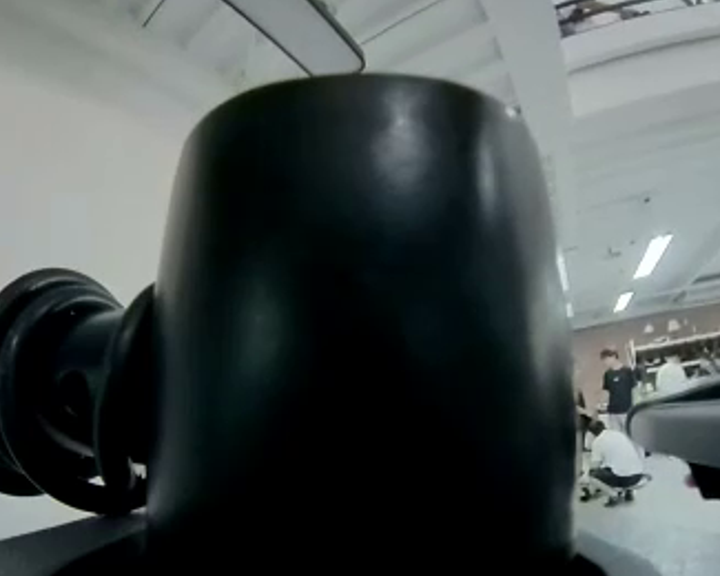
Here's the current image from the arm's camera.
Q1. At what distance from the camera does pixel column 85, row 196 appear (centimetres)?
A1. roughly 81.9 cm

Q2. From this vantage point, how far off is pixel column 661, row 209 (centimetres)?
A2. roughly 266.6 cm

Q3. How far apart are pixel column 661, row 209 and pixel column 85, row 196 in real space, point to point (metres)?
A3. roughly 4.251 m

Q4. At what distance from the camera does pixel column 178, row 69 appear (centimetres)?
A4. roughly 121.6 cm

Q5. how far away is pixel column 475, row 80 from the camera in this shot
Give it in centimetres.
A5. roughly 157.3 cm

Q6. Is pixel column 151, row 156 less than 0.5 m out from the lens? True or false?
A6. false

